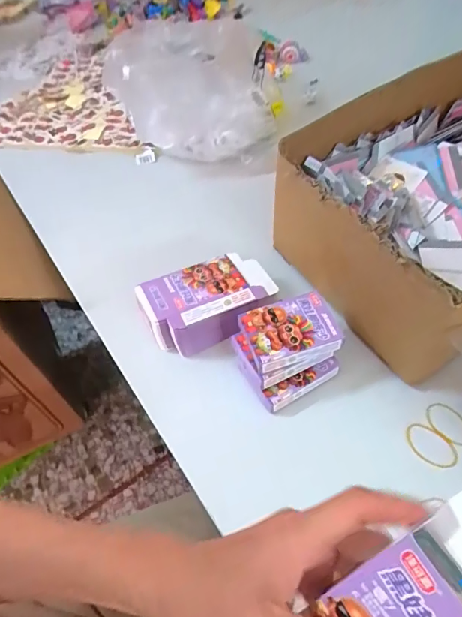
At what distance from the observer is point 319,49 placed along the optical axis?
3.371 ft

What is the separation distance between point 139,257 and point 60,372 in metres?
0.623

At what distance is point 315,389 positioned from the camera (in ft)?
1.547

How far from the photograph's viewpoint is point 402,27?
103.0 cm

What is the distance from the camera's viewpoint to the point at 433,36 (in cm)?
108.1

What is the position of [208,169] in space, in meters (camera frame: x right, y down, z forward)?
(-0.035, -0.221, 0.690)

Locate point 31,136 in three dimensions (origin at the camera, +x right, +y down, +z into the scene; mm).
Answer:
(-340, -292, 738)

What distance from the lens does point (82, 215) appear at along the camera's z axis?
2.638 feet

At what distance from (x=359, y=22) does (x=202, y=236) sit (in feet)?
2.184

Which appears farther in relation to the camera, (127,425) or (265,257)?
(127,425)

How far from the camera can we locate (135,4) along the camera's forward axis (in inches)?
38.76

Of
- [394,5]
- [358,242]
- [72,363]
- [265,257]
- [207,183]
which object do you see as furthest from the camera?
[72,363]

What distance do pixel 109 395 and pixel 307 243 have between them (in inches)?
34.26

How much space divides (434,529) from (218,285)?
1.153 feet

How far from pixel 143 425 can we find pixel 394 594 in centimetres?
102.5

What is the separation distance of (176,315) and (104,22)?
85.3 cm

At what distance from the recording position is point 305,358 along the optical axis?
0.441m

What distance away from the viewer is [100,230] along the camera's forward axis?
82.3cm

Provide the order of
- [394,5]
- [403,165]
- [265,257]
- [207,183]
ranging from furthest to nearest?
[394,5] → [265,257] → [207,183] → [403,165]

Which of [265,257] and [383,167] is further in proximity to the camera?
[265,257]

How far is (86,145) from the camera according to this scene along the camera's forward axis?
728mm

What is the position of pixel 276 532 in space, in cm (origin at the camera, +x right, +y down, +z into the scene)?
(2.3, 11.3, 21.9)

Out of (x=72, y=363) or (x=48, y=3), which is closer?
(x=48, y=3)
